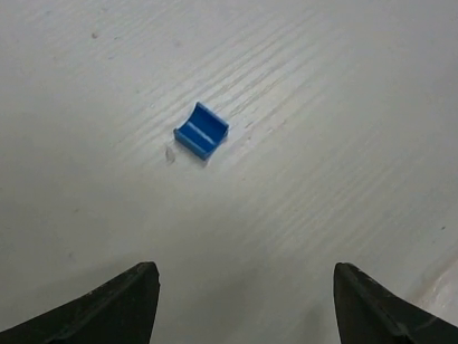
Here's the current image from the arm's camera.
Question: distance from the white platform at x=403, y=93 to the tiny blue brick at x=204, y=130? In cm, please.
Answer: Approx. 9.1cm.

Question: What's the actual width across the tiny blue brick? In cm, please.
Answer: Approx. 1.6cm.

